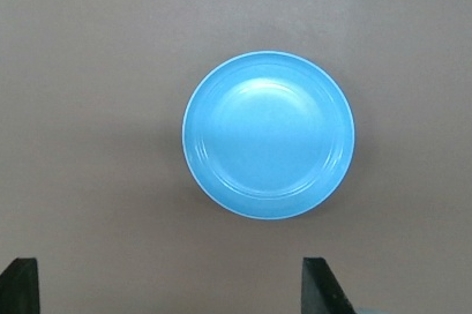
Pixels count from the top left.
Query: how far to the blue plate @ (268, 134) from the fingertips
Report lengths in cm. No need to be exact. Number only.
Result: 38
